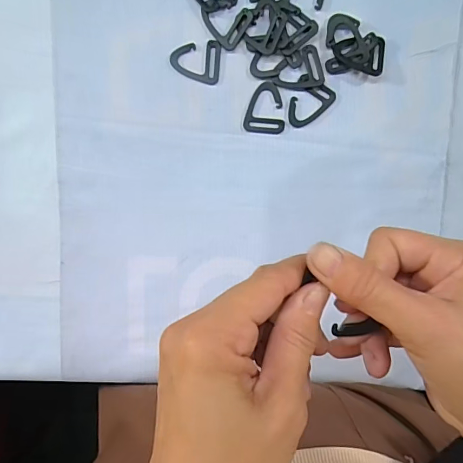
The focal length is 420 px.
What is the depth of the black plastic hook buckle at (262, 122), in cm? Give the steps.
Endpoints: (265, 81), (265, 134)
Real size ≈ 4.7 cm
Size in pixels = 134 − 81 = 53 px
Depth = focal length × real size ÷ size in pixels = 420 × 4.7 ÷ 53 = 37.2 cm
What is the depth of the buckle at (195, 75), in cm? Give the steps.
Endpoints: (170, 62), (220, 62)
Real size ≈ 4.4 cm
Size in pixels = 220 − 170 = 50 px
Depth = focal length × real size ÷ size in pixels = 420 × 4.4 ÷ 50 = 37.0 cm
